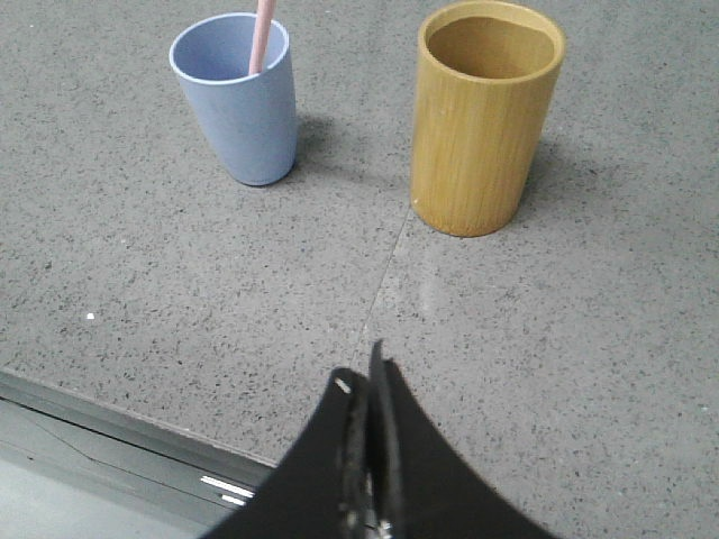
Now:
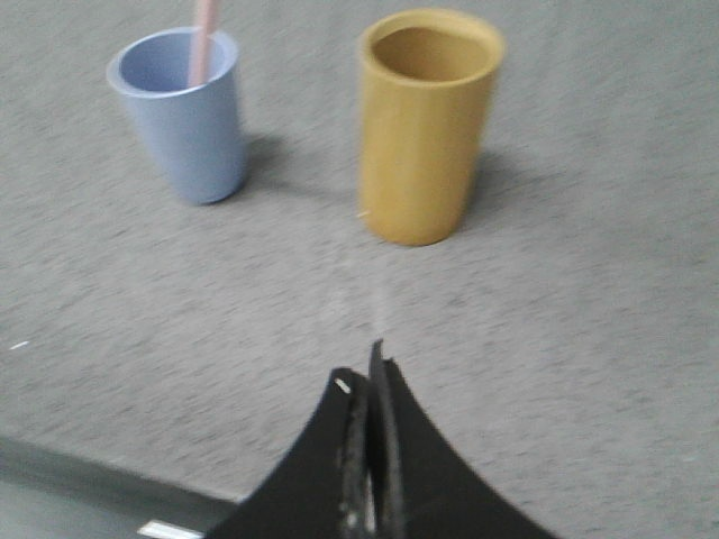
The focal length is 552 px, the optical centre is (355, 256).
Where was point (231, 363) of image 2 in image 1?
[288, 346]
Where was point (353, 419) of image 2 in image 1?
on the gripper
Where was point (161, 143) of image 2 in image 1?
[222, 126]
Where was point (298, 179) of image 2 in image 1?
[350, 163]
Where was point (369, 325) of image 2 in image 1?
[421, 314]
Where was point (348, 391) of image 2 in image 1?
on the gripper
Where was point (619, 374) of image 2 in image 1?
[675, 375]
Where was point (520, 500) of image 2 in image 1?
[574, 498]
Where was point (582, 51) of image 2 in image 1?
[644, 36]
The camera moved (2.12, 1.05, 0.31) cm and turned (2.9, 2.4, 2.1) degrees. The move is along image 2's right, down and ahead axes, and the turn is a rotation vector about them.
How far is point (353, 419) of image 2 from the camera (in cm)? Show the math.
Match in image 1: it moves with the camera, so can't triangulate
Depth by eye ≈ 9.0 cm
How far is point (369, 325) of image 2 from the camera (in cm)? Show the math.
Match in image 1: (421, 314)
Lens distortion: small
With the camera's turn undone = (421, 314) rotated by (-2.9, -2.4, -2.1) degrees = (401, 340)
Parallax in x = 401 - 369 = 32 px
Pixels from centre = 401 - 355 = 46 px
Depth = (focal length × move right - pixels from centre × move ahead) / parallax = (552 × 2.12 - 46 × 0.31) / 32 = (1170.24 - 14.26) / 32 = 1155.98 / 32 = 36.1 cm
